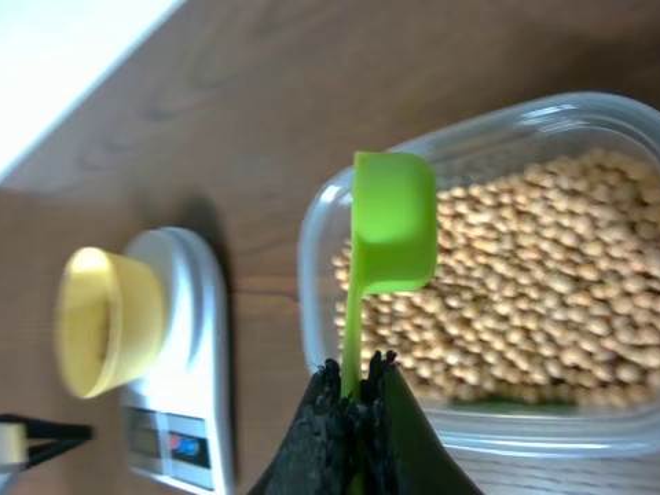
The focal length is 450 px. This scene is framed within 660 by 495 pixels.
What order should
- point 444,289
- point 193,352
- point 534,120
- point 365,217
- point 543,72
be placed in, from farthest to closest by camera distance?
1. point 193,352
2. point 543,72
3. point 444,289
4. point 534,120
5. point 365,217

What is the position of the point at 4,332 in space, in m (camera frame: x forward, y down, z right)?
(0.797, 0.149, -0.572)

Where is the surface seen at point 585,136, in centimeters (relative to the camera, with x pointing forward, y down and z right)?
(15.2, -3.9, 8.9)

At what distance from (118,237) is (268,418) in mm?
316

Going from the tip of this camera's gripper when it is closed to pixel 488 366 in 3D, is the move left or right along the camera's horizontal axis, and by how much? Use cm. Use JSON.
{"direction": "right", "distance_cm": 6.1}

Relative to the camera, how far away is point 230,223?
1.264 ft

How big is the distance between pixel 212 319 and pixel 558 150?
27.7 centimetres

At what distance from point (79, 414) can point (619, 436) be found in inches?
23.68

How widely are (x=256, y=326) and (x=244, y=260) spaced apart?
0.06 m

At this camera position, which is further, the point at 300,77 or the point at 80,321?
the point at 80,321

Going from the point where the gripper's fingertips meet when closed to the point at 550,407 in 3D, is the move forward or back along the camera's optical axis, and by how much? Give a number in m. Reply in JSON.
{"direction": "forward", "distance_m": 0.060}

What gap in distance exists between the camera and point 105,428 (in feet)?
1.66

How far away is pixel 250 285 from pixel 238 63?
202mm

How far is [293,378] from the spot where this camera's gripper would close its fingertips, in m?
0.23

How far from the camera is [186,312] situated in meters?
0.35

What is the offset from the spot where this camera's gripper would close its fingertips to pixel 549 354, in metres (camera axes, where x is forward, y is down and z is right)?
(0.067, 0.005, 0.079)

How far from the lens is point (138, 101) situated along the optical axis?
21.03 inches

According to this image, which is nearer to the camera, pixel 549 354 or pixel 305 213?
pixel 549 354

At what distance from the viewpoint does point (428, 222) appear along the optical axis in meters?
0.12

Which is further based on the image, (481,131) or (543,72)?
(543,72)

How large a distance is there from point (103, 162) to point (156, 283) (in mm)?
297

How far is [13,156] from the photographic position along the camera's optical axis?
2.812 ft

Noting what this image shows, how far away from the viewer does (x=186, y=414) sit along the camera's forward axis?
36.5 cm

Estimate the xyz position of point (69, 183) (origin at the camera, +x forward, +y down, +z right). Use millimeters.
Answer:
(662, -94, -381)

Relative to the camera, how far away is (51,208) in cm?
70.2

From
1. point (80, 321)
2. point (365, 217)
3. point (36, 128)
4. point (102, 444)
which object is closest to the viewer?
point (365, 217)

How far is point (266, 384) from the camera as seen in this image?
337 mm
